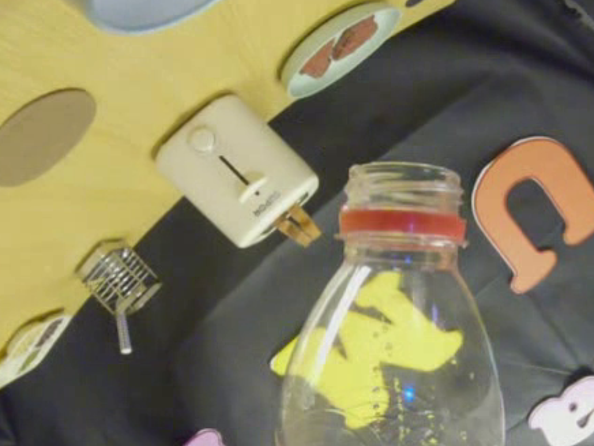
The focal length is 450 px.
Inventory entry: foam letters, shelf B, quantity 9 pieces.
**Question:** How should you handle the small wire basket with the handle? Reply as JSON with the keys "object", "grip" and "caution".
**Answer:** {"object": "small wire basket", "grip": "pinch the handle gently", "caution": "avoid bending the thin wires"}

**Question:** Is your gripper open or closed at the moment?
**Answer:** I can't tell, because no gripper fingers are clearly visible in the photo.

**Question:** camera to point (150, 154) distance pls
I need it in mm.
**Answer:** roughly 526 millimeters

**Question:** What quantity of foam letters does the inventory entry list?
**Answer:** The entry lists 9 pieces.

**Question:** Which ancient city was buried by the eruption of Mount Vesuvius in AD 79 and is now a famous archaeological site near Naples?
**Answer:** Pompeii was buried by that eruption.

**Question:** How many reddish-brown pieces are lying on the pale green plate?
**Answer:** There are two reddish-brown pieces on it.

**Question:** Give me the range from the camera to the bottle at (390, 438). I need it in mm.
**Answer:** roughly 85 millimeters

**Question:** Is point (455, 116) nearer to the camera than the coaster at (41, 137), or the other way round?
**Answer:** the coaster at (41, 137)

